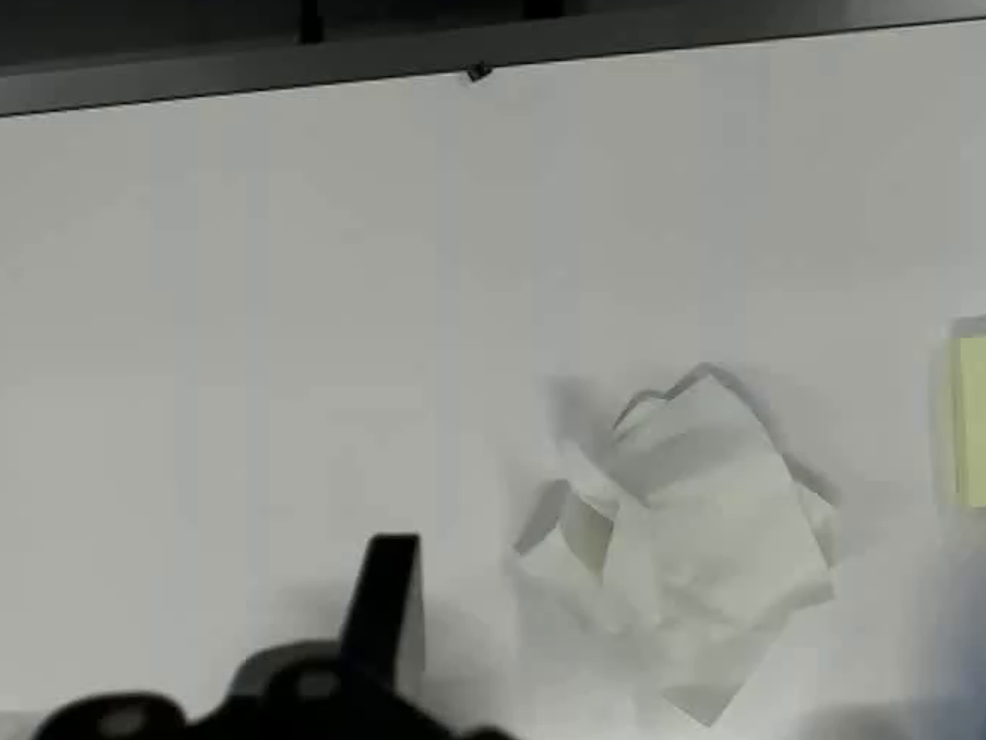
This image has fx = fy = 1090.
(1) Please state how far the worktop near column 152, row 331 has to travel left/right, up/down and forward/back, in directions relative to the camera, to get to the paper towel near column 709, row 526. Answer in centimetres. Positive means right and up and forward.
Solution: 25.5, -9.0, 1.3
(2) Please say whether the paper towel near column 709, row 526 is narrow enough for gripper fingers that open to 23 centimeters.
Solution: yes
